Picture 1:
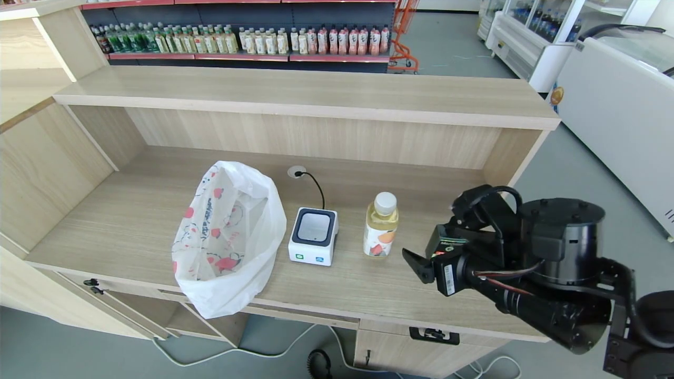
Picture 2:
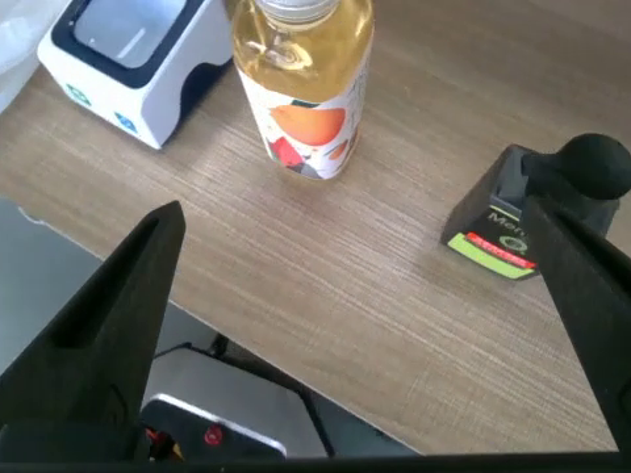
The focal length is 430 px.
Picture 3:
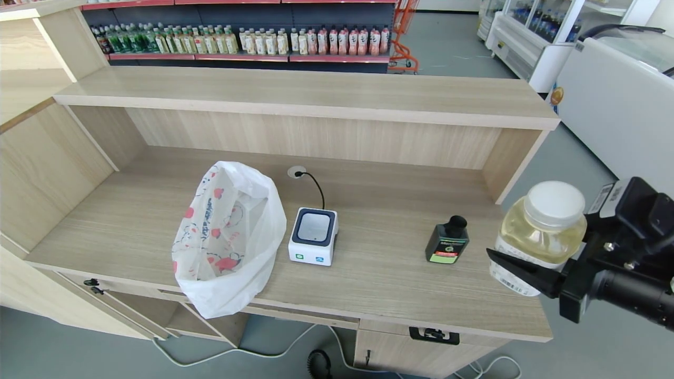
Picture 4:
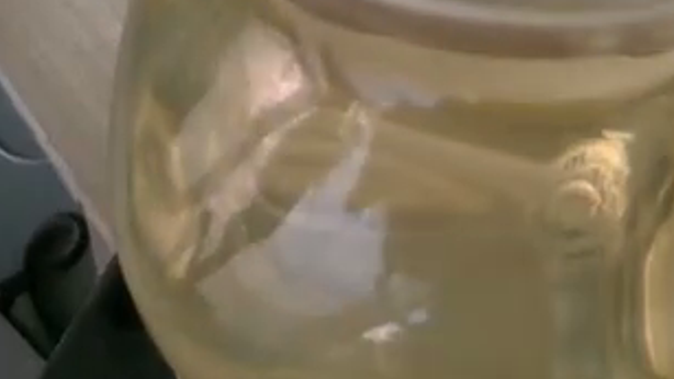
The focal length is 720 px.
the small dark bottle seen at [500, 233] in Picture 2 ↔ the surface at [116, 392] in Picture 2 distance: 20.5cm.
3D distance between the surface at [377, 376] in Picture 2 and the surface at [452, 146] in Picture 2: 18.4cm.
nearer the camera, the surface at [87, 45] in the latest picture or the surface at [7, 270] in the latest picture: The surface at [87, 45] in the latest picture.
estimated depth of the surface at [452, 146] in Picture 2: 33.8cm.
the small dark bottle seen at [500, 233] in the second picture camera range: 23.0cm.
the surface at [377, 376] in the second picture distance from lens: 29.5cm.
